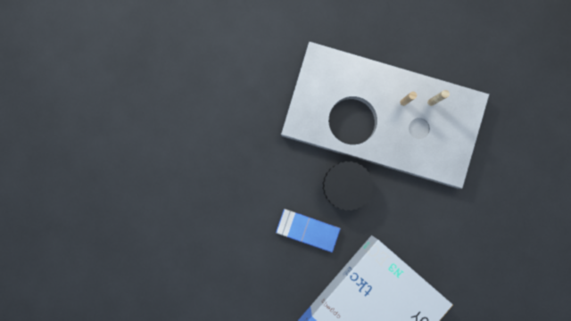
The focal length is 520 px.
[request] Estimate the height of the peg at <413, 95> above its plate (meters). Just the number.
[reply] 0.04
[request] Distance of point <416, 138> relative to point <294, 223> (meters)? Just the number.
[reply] 0.13
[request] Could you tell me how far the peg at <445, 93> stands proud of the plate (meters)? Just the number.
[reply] 0.04
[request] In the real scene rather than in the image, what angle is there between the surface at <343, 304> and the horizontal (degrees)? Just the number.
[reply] 0
